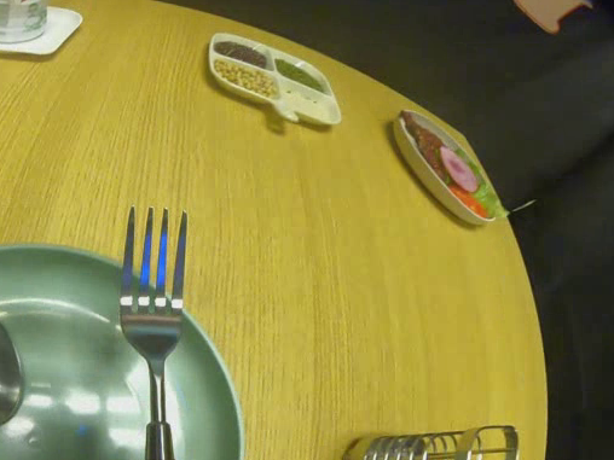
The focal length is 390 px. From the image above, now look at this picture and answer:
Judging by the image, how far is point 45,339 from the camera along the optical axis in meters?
0.148

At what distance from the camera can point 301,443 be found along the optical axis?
0.691 feet

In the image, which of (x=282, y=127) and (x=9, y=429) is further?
(x=282, y=127)

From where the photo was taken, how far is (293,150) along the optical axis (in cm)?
37.2

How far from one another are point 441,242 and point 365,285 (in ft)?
0.593

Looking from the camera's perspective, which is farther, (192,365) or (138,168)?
(138,168)

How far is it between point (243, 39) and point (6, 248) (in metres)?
0.430

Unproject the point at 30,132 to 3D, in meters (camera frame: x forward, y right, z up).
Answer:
(0.219, -0.183, 0.093)

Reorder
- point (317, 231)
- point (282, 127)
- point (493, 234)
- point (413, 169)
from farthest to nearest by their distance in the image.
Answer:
point (493, 234), point (413, 169), point (282, 127), point (317, 231)

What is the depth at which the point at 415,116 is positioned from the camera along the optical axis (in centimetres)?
58.3

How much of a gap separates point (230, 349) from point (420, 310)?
20.8cm

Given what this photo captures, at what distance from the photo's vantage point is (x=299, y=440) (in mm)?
211

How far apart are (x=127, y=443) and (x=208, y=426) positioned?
42mm

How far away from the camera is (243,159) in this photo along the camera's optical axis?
322 millimetres

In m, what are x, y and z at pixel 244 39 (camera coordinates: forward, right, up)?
(0.448, -0.051, 0.289)

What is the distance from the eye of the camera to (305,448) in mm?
210

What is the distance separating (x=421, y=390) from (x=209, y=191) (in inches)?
10.07

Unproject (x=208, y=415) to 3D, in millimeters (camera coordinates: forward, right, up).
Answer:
(167, -44, -105)

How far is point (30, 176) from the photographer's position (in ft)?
0.660

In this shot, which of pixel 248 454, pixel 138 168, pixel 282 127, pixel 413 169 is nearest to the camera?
pixel 248 454

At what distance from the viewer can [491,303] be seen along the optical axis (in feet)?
1.546

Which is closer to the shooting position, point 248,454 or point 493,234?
point 248,454

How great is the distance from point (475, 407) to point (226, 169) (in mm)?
362
